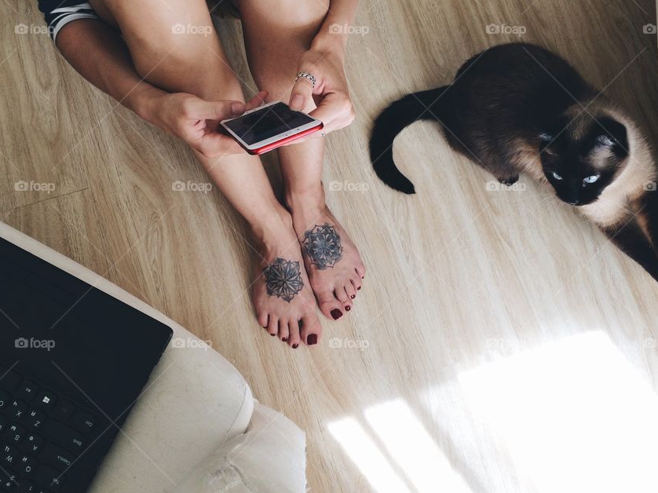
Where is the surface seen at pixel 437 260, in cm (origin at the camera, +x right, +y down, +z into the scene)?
(23, 3, 112)

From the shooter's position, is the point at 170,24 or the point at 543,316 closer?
the point at 170,24

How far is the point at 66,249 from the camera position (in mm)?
1134

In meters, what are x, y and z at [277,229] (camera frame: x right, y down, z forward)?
(-0.10, -0.03, 1.07)

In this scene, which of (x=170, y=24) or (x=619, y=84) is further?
(x=619, y=84)

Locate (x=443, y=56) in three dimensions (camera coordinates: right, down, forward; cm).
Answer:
(26, -43, 120)

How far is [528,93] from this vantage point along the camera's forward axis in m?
1.00

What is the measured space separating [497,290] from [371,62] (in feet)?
1.87

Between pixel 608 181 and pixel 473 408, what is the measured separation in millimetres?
498

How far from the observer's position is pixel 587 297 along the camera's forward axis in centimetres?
110

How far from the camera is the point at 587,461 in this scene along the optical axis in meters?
1.04

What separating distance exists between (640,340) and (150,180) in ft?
3.49

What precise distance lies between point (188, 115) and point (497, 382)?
77 centimetres

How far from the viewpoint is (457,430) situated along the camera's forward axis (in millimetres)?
1055

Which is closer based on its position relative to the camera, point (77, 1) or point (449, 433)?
point (77, 1)

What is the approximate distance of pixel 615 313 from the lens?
109 cm

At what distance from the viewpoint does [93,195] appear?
1.16 metres

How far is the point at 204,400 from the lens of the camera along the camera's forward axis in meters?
0.70

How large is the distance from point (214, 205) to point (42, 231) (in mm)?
363

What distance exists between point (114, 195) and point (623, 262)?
3.53ft

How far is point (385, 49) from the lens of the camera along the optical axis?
3.96 feet
